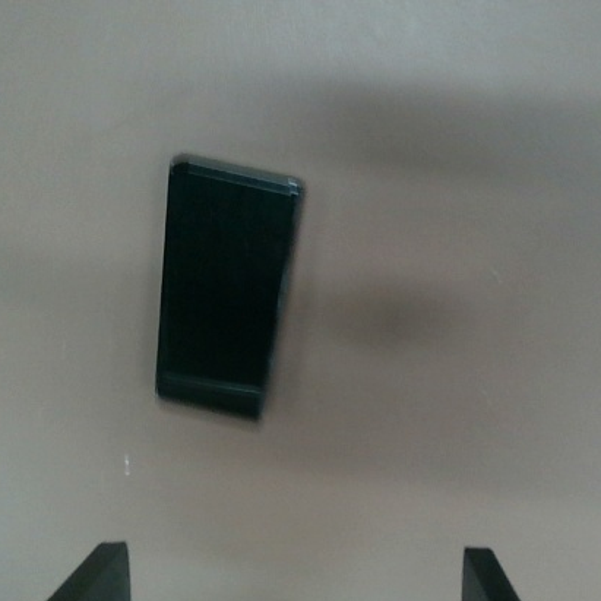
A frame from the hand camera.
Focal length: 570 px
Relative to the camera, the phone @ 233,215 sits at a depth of 12in.
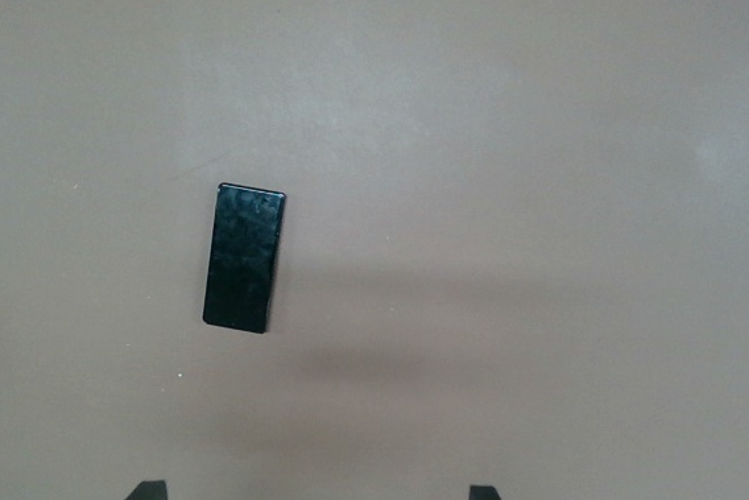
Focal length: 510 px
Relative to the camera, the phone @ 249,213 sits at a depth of 22in.
